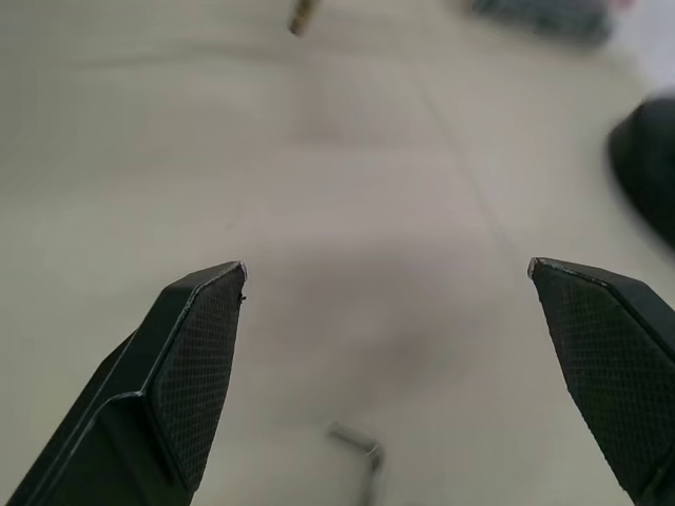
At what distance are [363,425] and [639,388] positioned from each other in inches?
5.26

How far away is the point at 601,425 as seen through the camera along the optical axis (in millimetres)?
75

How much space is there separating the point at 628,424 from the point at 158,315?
0.079 m

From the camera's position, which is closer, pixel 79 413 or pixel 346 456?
pixel 79 413

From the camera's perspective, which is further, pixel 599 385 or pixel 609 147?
pixel 609 147

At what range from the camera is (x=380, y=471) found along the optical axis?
17.7cm

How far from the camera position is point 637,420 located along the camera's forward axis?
66mm

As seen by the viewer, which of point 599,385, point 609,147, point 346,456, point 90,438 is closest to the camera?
point 90,438

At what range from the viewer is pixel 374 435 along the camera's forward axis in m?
0.183

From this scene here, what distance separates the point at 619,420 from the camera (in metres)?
0.070

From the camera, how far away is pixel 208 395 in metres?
0.076

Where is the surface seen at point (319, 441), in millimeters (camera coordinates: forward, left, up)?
(170, 6, -76)

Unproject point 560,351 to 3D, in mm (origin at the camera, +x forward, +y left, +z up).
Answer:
(91, -50, -21)

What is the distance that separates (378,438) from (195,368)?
0.135m

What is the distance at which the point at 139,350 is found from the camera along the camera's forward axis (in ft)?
0.206

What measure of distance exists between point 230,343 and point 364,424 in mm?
113

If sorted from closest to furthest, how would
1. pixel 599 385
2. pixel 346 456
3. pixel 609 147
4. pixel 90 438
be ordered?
pixel 90 438 → pixel 599 385 → pixel 346 456 → pixel 609 147

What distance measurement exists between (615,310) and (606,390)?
0.015 m

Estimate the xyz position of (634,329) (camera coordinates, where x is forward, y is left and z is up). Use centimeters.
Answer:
(6.6, -4.8, -1.2)

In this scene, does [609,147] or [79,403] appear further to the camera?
[609,147]

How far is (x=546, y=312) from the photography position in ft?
0.318

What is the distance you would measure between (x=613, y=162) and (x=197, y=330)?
1.495ft

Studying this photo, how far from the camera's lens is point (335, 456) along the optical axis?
0.563 feet
